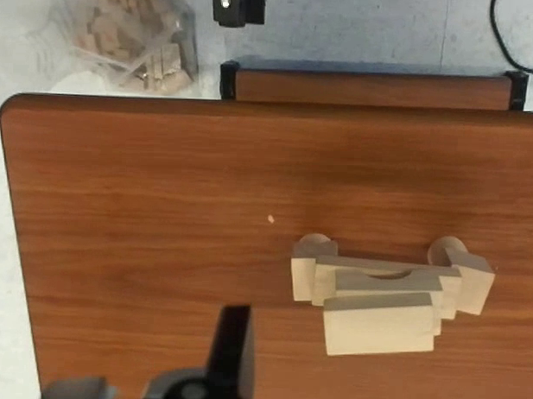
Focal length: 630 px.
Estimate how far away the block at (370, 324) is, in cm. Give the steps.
Real span ≈ 6.1 cm
Opposite edges: (324, 327), (434, 321)
Span in the image = √((434 - 324)² + (327 - 321)²) = 110 px
Distance = focal length × real span / span in the image = 630 × 6.1 / 110 = 34.9 cm
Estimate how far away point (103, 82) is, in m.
1.13
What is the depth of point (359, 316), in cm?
35.3
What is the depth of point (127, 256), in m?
0.48
